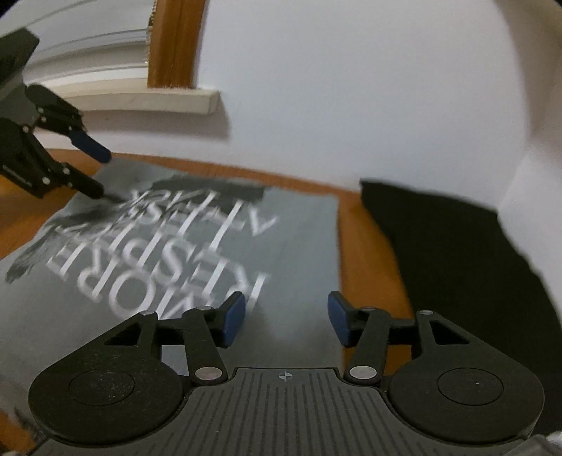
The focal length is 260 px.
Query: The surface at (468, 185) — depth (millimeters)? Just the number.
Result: 421
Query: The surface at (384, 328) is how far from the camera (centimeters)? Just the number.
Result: 7.9
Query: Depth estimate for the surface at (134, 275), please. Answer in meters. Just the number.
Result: 0.185
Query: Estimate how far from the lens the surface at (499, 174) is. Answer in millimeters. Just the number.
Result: 405
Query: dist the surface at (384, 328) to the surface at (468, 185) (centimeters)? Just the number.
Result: 50.5
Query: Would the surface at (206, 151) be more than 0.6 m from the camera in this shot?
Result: no
